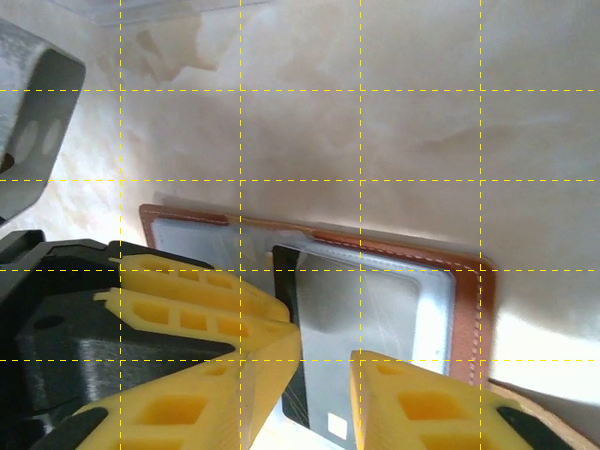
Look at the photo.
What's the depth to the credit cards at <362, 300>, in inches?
Approximately 4.7 inches.
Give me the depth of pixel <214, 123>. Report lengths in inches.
Approximately 5.6 inches.
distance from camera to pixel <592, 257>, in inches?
Approximately 3.4 inches.
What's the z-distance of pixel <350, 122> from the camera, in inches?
Approximately 4.3 inches.
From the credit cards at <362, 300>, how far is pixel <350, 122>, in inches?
Approximately 2.2 inches.
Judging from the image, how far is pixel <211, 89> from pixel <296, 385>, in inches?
Approximately 4.9 inches.
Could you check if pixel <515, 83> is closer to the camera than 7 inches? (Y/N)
Y.
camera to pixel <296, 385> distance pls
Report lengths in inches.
Approximately 6.1 inches.
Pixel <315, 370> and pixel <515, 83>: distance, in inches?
Approximately 4.6 inches.
